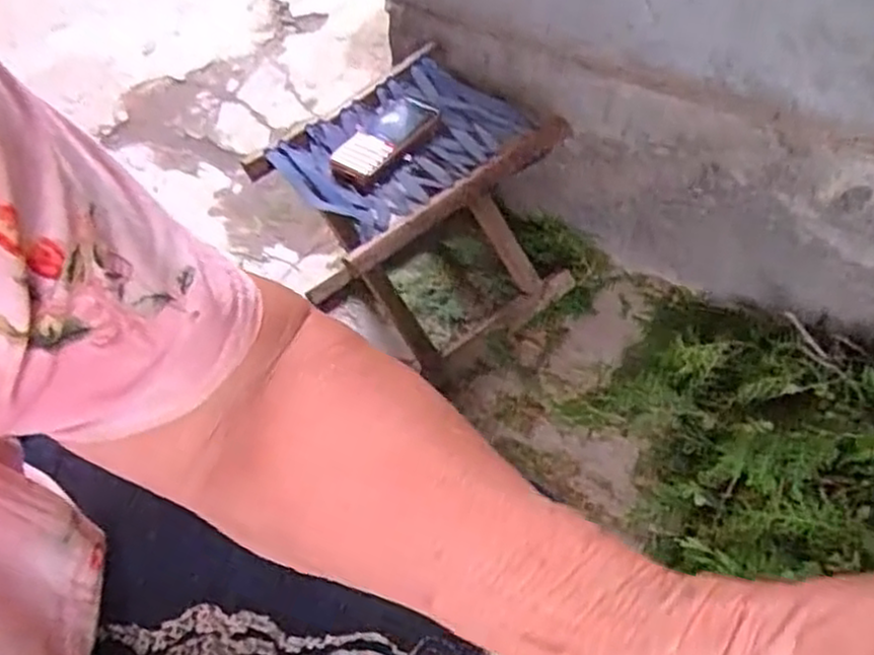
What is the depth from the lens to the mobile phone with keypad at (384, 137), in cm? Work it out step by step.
Opposite edges: (341, 179), (428, 104)
True span across the line of sight ≈ 12.1 cm
Apparent span = √((428 − 341)² + (179 − 104)²) = 115 px
Focal length ≈ 760 px
Depth = focal length × true span / apparent span = 760 × 12.1 / 115 = 80.0 cm
